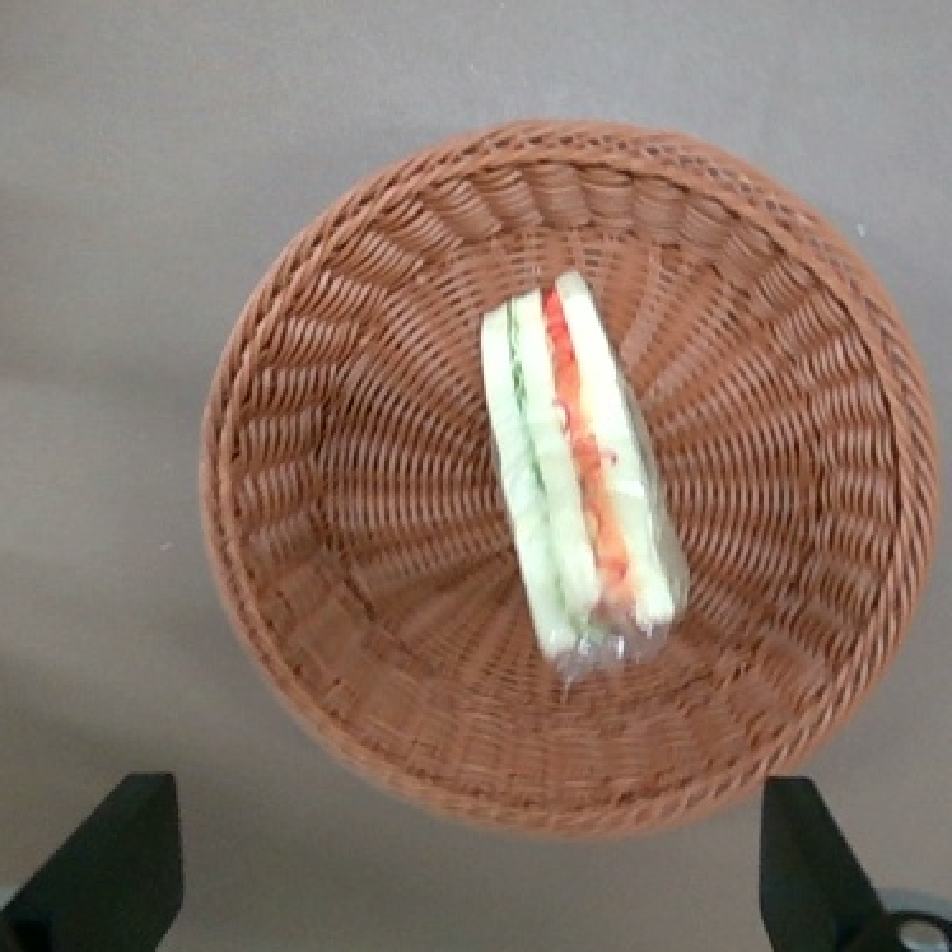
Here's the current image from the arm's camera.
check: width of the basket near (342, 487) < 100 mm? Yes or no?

no

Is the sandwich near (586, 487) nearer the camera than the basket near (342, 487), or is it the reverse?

the sandwich

